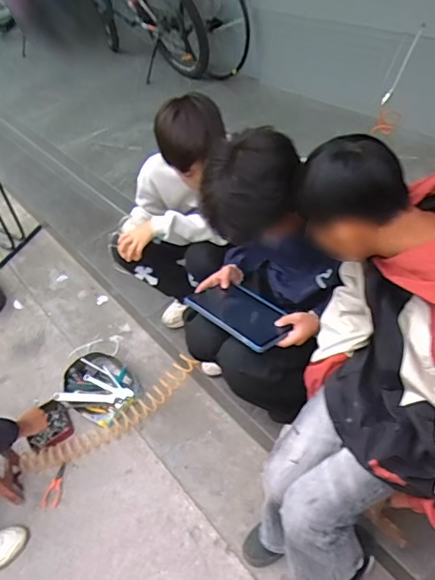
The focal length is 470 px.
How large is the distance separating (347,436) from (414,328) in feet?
0.855

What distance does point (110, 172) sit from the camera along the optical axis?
2137 millimetres

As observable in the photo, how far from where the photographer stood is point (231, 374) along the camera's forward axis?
1.157 m

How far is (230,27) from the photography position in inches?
91.99

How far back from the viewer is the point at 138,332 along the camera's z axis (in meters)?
1.902

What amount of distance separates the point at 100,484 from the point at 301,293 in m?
0.914

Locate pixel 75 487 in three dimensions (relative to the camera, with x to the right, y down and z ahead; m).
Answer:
(-0.456, 0.636, 1.501)

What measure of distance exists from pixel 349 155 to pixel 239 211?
23.3cm

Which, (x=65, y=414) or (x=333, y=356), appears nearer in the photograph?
(x=333, y=356)

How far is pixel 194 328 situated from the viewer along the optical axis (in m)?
1.215

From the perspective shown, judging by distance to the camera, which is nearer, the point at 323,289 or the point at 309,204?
the point at 309,204

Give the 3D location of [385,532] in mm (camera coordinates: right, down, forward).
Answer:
(410, 592, 1139)

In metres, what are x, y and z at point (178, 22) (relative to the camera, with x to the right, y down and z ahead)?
(-0.212, -1.472, 2.563)

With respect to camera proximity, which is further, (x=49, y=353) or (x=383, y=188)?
(x=49, y=353)

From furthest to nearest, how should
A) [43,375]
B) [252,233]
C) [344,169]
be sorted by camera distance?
[43,375] → [252,233] → [344,169]

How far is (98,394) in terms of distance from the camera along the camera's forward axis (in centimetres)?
168.0

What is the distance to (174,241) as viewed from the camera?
1349 mm

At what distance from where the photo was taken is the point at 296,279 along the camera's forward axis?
1201 millimetres

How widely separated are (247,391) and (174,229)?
49.4 cm

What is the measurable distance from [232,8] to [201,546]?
8.509 feet

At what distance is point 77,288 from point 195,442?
37.15 inches

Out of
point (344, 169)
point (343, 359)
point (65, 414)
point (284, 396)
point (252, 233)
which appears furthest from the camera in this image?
point (65, 414)

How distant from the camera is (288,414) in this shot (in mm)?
1225
